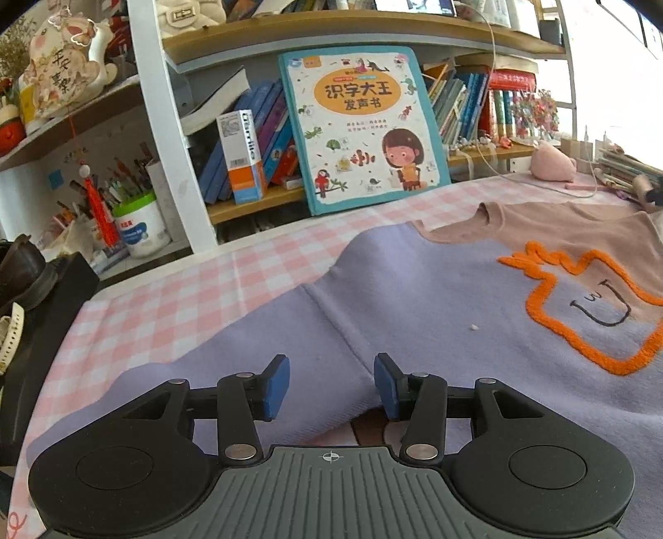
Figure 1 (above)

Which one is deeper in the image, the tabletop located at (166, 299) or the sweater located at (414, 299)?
the tabletop
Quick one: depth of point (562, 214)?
323 millimetres
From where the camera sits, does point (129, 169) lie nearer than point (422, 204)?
no
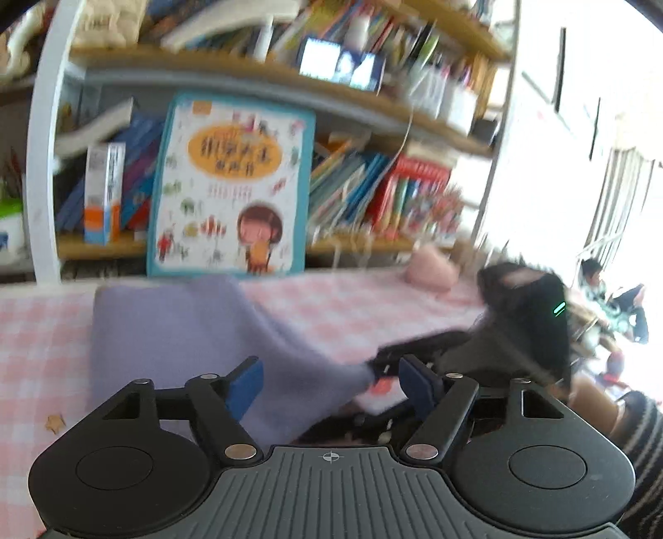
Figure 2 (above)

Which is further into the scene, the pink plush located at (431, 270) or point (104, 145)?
the pink plush located at (431, 270)
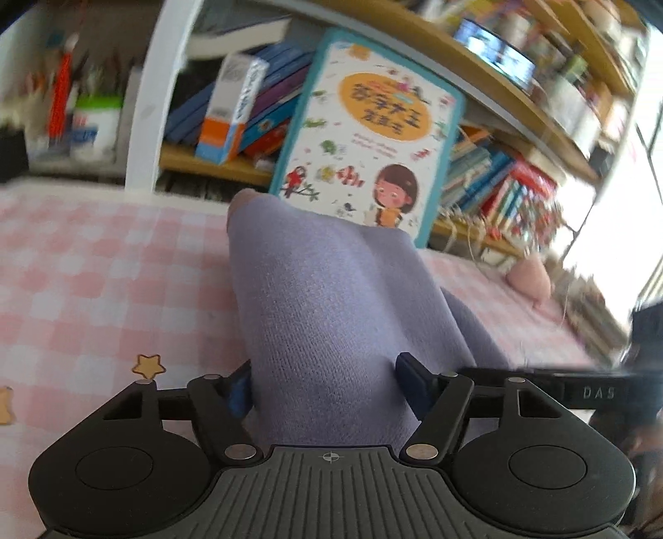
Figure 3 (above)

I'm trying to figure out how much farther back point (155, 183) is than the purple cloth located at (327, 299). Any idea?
186 millimetres
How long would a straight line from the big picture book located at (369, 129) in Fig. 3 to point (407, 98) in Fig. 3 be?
85 millimetres
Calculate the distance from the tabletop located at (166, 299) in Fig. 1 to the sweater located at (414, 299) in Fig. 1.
282 millimetres
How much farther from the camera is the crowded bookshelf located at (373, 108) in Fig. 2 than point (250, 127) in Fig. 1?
114 millimetres
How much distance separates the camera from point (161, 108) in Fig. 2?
456 millimetres
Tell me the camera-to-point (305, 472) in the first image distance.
54 millimetres
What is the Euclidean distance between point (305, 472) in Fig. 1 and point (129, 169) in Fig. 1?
723 millimetres
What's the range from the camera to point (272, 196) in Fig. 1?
468 millimetres
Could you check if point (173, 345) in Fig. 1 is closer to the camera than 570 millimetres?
yes
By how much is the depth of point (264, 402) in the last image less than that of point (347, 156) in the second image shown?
471 millimetres
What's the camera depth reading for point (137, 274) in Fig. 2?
417 millimetres
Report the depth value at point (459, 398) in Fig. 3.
84 millimetres
